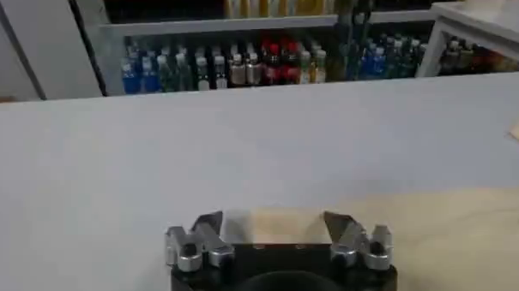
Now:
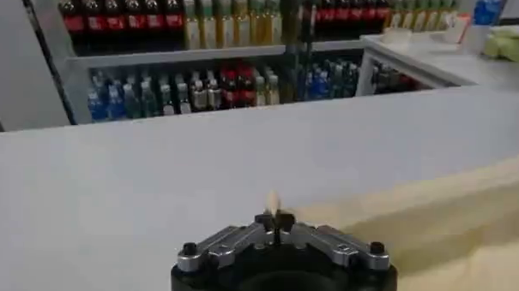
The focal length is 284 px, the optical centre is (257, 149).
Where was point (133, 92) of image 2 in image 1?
[167, 65]
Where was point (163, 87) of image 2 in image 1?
[199, 60]
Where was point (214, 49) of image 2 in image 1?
[256, 18]
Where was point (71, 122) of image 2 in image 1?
[103, 94]
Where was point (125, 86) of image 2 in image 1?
[159, 58]
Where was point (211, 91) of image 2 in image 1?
[250, 66]
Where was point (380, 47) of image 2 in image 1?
[459, 17]
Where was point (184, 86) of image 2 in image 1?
[222, 59]
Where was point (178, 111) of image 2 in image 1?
[214, 87]
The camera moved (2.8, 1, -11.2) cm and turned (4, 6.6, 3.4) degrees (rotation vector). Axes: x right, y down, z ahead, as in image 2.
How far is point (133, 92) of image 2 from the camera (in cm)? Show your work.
Match in image 1: (167, 65)
Lens distortion: small
Corrected for the turn = (167, 65) rotated by (-4, -6.6, -3.4) degrees = (127, 89)
Disparity in x = 127 - 133 = -6 px, too small to triangulate
Estimated depth ≈ 117.7 cm
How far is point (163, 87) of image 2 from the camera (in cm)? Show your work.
Match in image 1: (199, 60)
Lens distortion: small
Corrected for the turn = (199, 60) rotated by (-4, -6.6, -3.4) degrees = (161, 83)
Disparity in y = 83 - 87 = -4 px, too small to triangulate
Estimated depth ≈ 122.4 cm
